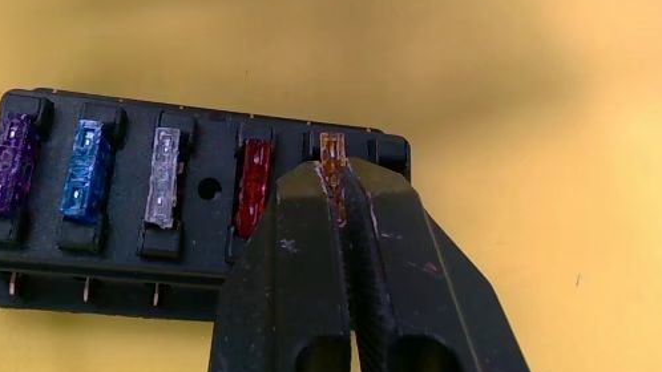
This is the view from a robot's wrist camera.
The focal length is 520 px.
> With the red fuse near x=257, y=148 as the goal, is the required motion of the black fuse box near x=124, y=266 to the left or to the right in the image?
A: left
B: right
B
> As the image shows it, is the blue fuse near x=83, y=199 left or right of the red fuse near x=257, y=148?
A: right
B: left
B
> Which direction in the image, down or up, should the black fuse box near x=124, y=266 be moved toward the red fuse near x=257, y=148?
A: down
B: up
B
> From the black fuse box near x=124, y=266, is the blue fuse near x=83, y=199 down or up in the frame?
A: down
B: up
B
